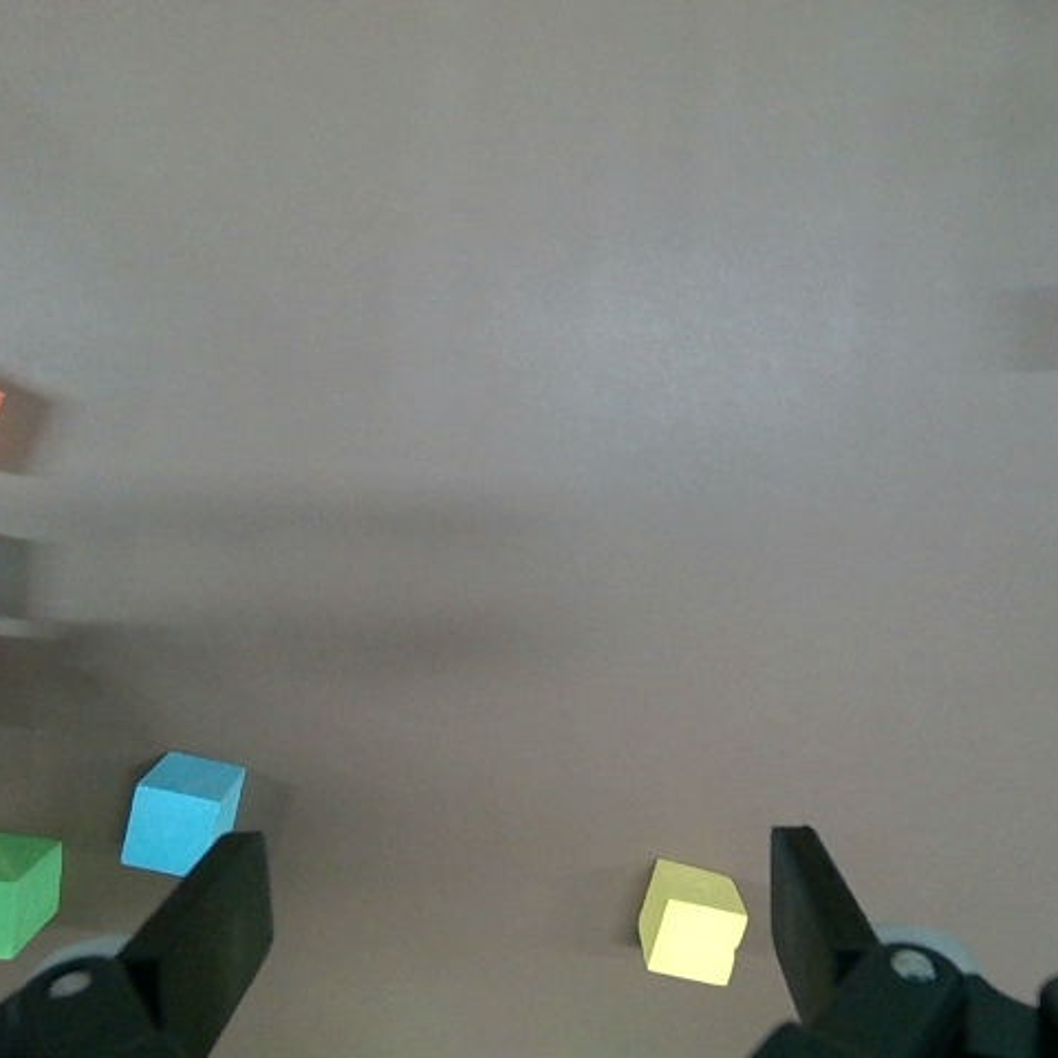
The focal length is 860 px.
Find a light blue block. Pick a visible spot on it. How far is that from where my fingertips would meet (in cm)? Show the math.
Where the fingertips would meet: at (522, 843), depth: about 16.4 cm
Light blue block: at (188, 794), depth: about 59.5 cm
Forward = object depth - fingertip depth = 59.5 - 16.4 = 43.1 cm
Right of the fingertips: about -26.3 cm
Down from the fingertips: about 12.4 cm
Straight-line distance = sqrt(forward^2 + right^2 + down^2) = sqrt(43.1^2 + (-26.3)^2 + 12.4^2) = 52.0 cm
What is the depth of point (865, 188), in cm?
61.4
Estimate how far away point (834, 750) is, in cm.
67.2
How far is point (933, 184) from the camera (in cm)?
61.5
